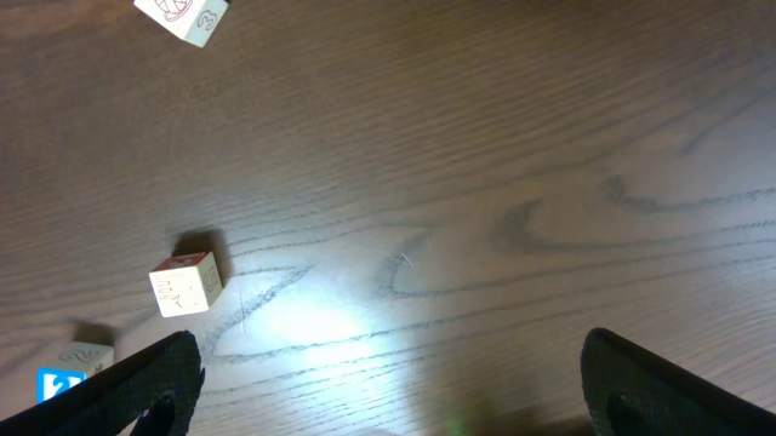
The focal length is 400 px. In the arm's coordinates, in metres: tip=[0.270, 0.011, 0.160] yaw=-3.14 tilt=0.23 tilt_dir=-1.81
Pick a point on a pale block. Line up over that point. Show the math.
Pale block: at (184, 277)
Spot straight below the gripper: (371, 214)
Offset right in the picture ≈ -0.113 m
Offset up in the picture ≈ -0.033 m
Picture right, in the arm's axes = (cos(yaw), sin(yaw)) = (cos(-3.14), sin(-3.14)) = (-1.000, -0.002)
Picture up, in the arm's axes = (-sin(yaw), cos(yaw)) = (0.002, -1.000)
Move = offset right × picture right + offset up × picture up = -0.113 × (-1.000, -0.002) + (-0.033) × (0.002, -1.000) = (0.113, 0.033) m
New position = tip + move = (0.270, 0.011) + (0.113, 0.033) = (0.383, 0.044) m
Length of the move = √(0.113² + 0.033²) = 0.118 m
Lined up to begin with (within 0.02 m)? 0.118 ≥ 0.02, so no
